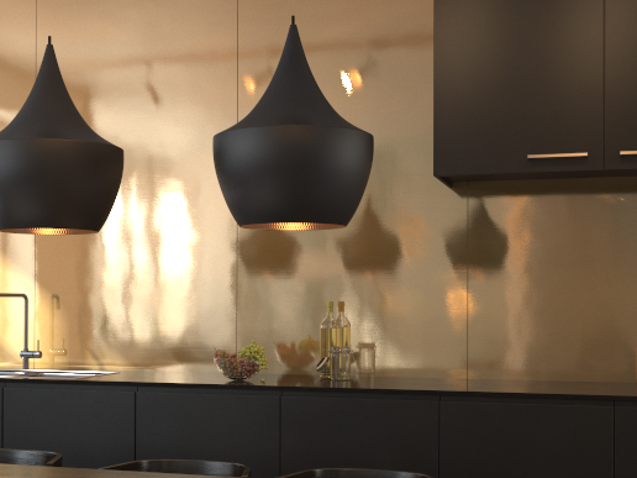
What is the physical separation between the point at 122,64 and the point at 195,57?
38 centimetres

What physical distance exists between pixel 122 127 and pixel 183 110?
324 millimetres

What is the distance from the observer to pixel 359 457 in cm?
423

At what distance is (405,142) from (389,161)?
0.36 ft

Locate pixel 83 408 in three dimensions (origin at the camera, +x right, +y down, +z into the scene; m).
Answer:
(-0.99, 0.72, 4.53)

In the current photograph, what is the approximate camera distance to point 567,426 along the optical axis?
13.3 ft

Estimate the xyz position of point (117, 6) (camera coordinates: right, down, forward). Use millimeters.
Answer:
(-986, -1138, 5367)

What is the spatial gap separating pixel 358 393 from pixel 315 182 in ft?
5.91

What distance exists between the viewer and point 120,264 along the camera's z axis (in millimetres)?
5285

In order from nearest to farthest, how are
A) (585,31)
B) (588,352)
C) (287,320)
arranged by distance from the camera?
(585,31) < (588,352) < (287,320)

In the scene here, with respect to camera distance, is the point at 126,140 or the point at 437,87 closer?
the point at 437,87

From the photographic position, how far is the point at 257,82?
517 centimetres

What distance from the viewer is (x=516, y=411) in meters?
4.10

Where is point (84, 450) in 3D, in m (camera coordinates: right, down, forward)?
(-0.99, 0.89, 4.52)

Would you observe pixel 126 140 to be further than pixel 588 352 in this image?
Yes

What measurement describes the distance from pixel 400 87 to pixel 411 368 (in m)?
1.27

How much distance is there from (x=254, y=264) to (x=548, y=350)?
1381 millimetres

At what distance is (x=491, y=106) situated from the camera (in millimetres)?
4418

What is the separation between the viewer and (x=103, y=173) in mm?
2880

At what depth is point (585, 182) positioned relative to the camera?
4775 mm

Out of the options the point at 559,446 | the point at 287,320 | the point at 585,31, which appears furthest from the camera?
the point at 287,320

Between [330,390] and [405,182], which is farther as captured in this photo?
[405,182]

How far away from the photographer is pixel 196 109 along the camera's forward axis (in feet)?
17.2
